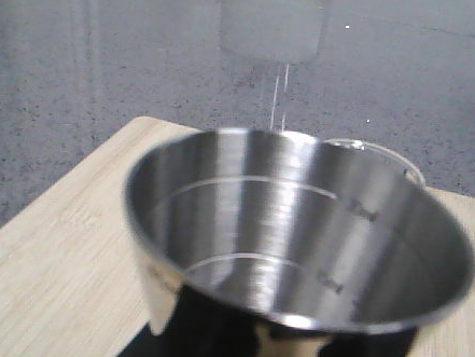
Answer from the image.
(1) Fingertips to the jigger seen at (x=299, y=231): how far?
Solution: Close to 0.029 m.
